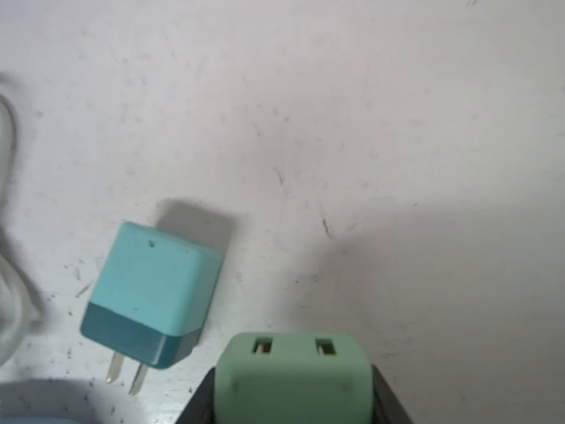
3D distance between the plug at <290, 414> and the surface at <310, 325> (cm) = 5.7
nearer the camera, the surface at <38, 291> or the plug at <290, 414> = plug at <290, 414>
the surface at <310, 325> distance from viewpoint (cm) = 13.0
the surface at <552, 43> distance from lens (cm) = 12.9
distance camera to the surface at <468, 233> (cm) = 12.5
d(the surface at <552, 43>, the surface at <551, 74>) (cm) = 1.4
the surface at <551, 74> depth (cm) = 12.8
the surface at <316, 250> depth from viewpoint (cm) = 13.4
